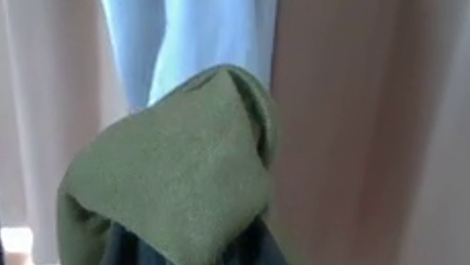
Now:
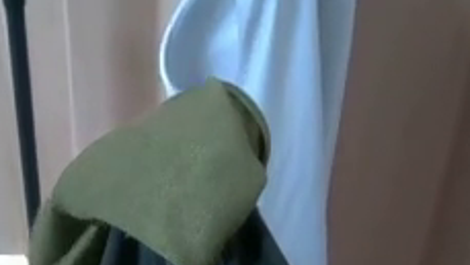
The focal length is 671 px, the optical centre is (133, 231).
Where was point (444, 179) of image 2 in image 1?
[385, 75]
